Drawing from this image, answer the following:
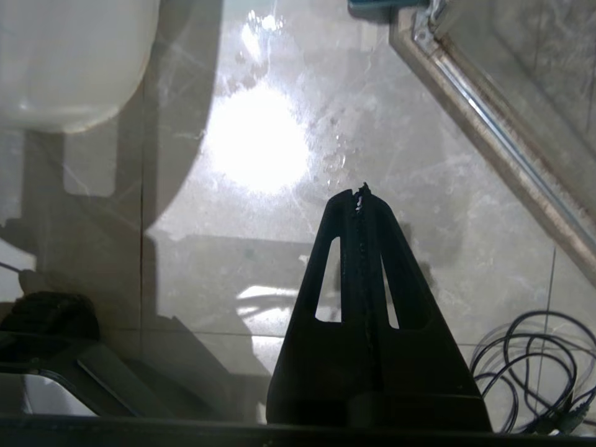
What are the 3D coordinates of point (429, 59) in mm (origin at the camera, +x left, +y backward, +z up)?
(-155, -462, 194)

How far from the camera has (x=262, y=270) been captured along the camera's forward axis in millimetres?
547

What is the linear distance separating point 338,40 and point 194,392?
0.520 metres

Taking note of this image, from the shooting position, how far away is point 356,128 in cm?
52.2

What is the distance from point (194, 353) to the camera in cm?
56.4

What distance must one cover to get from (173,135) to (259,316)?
0.889 ft

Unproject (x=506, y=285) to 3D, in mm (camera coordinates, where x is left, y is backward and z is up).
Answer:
(-282, -525, -83)

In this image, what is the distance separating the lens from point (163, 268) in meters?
0.556

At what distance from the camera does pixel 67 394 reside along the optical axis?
1.071 ft

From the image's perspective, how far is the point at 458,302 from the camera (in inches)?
20.91

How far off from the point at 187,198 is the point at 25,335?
239 millimetres

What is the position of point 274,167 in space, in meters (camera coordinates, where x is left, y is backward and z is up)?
(0.031, -0.534, 0.074)

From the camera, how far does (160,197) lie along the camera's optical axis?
54.8 cm

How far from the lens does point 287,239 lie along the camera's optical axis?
0.541m

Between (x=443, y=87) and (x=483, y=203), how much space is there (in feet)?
0.528

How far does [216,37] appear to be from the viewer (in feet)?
1.723

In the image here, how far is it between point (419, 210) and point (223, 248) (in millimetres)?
268

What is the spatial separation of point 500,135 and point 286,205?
280mm
